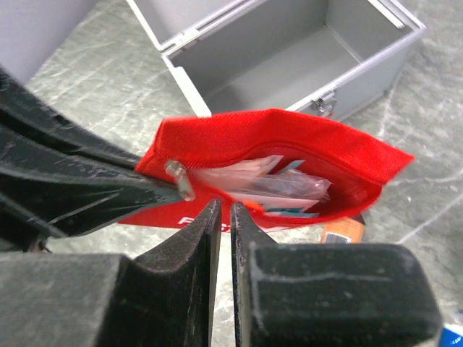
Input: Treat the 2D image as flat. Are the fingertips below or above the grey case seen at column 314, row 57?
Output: below
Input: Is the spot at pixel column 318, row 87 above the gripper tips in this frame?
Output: yes
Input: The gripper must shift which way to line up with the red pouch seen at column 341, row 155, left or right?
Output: right
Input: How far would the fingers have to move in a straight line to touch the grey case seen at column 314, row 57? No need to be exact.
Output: 15 in
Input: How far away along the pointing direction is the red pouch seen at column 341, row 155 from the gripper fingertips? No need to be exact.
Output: 2 in
